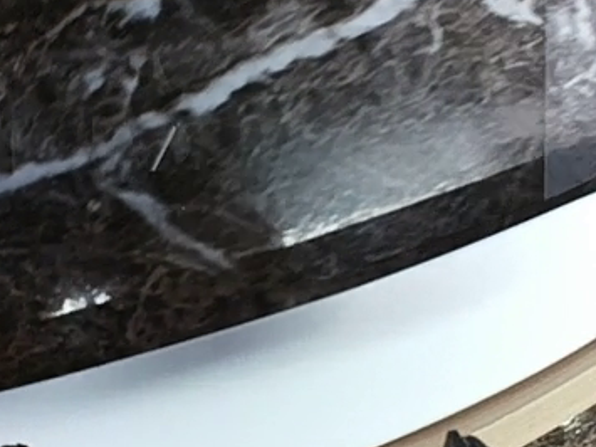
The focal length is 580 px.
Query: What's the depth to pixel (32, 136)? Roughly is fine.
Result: about 4 in
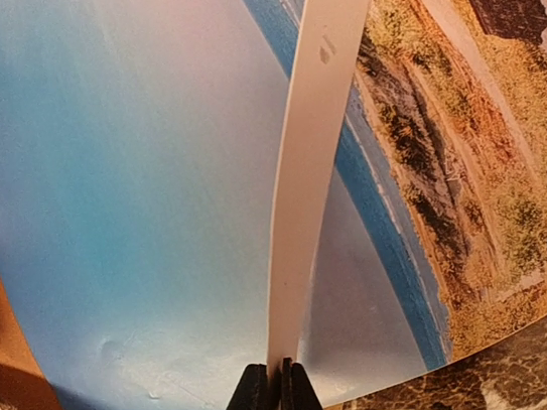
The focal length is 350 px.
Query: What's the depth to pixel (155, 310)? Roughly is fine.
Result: about 5 in
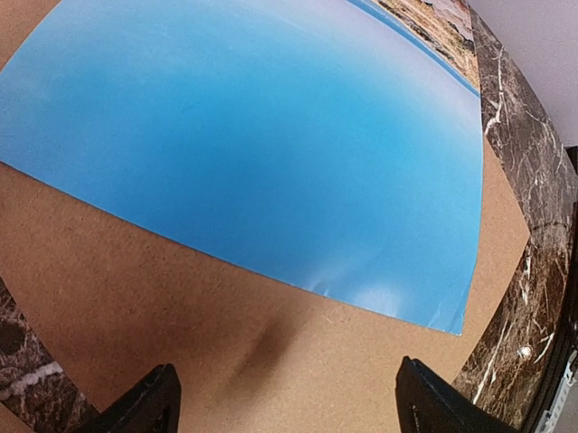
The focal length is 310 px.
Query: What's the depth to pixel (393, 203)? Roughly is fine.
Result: about 6 in
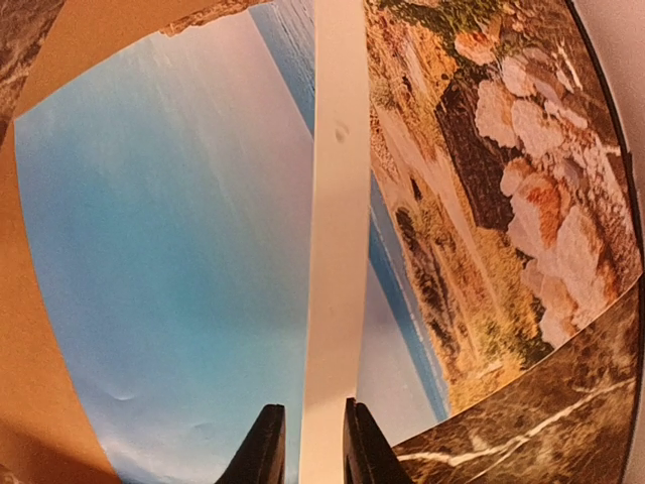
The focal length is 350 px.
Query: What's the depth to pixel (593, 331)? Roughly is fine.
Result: about 7 in
